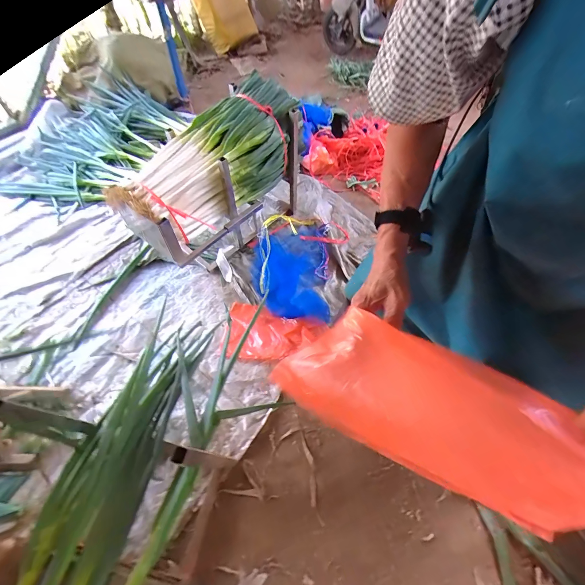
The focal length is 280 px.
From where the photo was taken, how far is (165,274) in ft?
4.003

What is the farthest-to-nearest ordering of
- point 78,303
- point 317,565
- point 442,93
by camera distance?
point 78,303
point 317,565
point 442,93

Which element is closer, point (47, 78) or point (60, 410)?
point (60, 410)

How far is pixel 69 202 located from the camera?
1448 mm

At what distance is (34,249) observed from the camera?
1.270 metres

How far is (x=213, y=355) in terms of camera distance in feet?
3.312

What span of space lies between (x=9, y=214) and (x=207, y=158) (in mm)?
1294

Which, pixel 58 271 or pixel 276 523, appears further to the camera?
pixel 58 271

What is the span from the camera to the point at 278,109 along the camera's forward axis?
1015 millimetres

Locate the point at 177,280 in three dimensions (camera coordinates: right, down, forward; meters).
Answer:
(-0.482, -0.051, 1.188)

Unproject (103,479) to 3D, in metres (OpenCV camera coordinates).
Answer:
(-0.418, 0.415, 0.626)

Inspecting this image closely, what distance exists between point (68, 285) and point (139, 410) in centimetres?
78.7

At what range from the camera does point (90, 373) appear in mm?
952

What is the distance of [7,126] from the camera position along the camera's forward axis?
1.765m

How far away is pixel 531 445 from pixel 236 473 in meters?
0.772

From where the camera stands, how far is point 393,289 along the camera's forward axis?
1.272 ft

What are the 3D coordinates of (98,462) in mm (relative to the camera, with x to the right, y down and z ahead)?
(-435, 381, 634)

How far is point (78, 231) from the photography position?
4.435 feet

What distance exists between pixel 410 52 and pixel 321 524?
98.5 cm

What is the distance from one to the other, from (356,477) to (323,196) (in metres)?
1.220

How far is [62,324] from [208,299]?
52.9 centimetres

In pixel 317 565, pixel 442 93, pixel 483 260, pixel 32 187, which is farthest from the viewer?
pixel 32 187

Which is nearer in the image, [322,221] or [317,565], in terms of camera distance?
[317,565]
